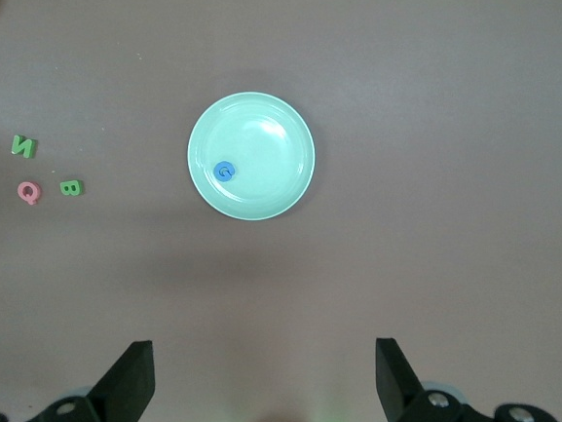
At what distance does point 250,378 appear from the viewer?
26.77 inches

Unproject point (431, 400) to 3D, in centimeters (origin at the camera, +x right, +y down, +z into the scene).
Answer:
(4.2, 5.2, 10.2)

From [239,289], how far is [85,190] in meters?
0.307

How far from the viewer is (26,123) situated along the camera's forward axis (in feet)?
2.023

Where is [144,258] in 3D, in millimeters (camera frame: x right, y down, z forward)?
(-233, 82, 648)

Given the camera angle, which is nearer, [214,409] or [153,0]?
[153,0]

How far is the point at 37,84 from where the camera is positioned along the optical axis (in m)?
0.605

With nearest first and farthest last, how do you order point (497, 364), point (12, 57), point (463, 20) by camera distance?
1. point (463, 20)
2. point (12, 57)
3. point (497, 364)

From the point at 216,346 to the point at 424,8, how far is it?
0.650 meters

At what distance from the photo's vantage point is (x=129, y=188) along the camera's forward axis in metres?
0.628

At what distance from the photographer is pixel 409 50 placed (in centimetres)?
57.3

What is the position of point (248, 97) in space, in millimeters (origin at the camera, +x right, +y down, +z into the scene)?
(-49, -174, 578)

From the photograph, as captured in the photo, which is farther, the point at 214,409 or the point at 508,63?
the point at 214,409

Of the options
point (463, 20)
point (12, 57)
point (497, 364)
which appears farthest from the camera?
point (497, 364)

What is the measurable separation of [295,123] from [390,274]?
0.297 metres

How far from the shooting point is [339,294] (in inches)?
25.41

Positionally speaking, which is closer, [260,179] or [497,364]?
[260,179]

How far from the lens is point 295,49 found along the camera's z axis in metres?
0.580

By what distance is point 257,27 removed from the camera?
22.69 inches

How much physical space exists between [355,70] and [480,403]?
626 mm

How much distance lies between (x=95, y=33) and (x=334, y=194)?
45.3cm

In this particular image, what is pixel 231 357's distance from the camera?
2.212ft

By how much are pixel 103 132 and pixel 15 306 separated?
1.165 feet
